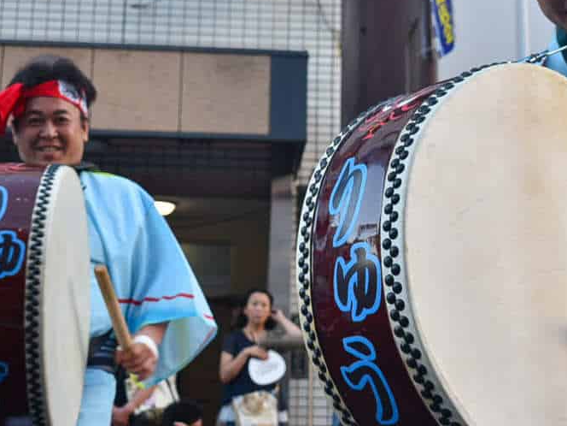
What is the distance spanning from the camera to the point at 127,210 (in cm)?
336

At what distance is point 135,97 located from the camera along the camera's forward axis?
7.36 metres

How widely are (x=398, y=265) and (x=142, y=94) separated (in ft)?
19.8

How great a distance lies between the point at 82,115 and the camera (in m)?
3.42

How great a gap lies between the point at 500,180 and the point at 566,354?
0.91 feet

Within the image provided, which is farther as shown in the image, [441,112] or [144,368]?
[144,368]

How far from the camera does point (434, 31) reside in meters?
7.33

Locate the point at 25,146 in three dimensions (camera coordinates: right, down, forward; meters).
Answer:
(-0.79, -0.20, 3.35)

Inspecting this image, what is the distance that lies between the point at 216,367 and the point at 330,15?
4326 mm

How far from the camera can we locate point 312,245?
1.75 metres

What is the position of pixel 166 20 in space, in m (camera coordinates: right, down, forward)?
(-0.83, -1.36, 7.65)

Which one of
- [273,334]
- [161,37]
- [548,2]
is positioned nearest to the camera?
[548,2]

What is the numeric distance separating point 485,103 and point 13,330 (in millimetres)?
1441

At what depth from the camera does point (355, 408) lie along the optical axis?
1677mm

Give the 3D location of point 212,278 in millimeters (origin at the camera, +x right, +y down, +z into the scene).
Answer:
(-688, 629, 10616)

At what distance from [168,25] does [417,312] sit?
252 inches

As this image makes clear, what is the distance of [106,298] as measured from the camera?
9.65 ft

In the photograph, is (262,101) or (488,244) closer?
(488,244)

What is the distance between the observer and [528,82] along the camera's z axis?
5.75 feet

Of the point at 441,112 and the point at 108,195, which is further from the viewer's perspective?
the point at 108,195

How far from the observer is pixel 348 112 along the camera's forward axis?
40.3 ft

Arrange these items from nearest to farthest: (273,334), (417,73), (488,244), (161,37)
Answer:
(488,244), (273,334), (161,37), (417,73)

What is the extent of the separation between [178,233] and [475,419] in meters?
8.92
